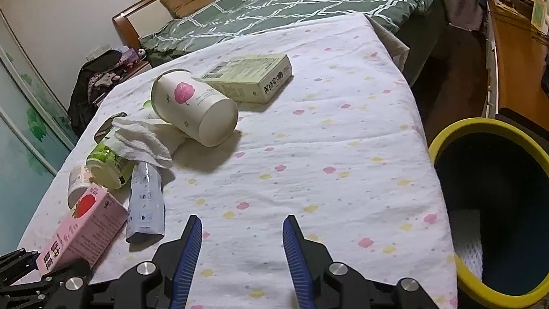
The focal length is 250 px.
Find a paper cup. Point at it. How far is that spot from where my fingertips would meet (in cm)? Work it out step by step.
Where the fingertips would meet: at (243, 229), depth: about 12.9 cm
Paper cup: at (182, 101), depth: about 23.6 cm
Forward = object depth - fingertip depth = 23.6 - 12.9 = 10.7 cm
Right of the fingertips: about -6.0 cm
Down from the fingertips: about -9.7 cm
Straight-line distance = sqrt(forward^2 + right^2 + down^2) = sqrt(10.7^2 + (-6.0)^2 + (-9.7)^2) = 15.6 cm
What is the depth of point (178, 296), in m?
0.073
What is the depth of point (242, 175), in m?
0.218
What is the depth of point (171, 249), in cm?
9.1
